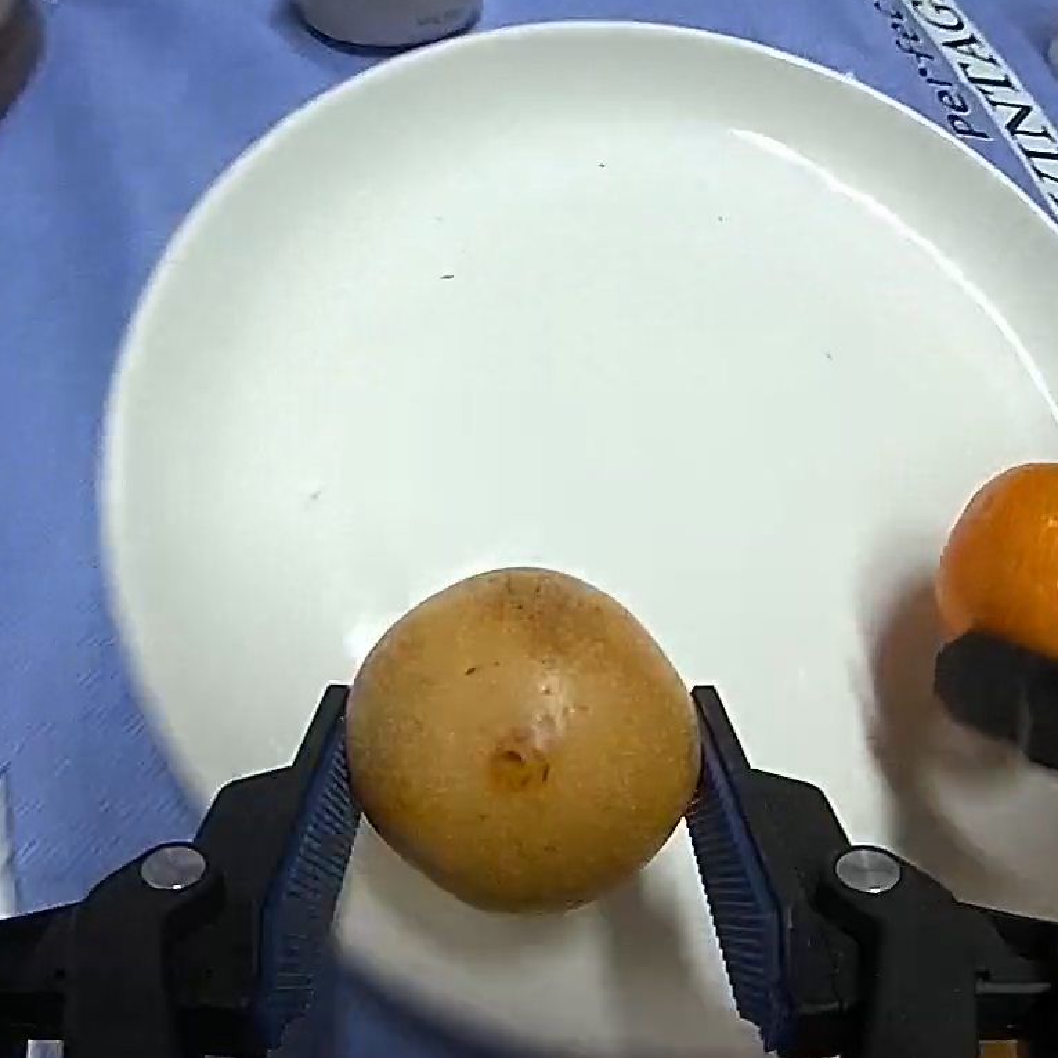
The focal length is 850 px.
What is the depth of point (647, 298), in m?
0.209
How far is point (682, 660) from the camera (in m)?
0.170
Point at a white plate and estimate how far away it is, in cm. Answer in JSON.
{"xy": [676, 321], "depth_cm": 20.8}
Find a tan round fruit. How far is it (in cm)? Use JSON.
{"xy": [523, 733], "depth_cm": 9.3}
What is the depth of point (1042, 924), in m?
0.065
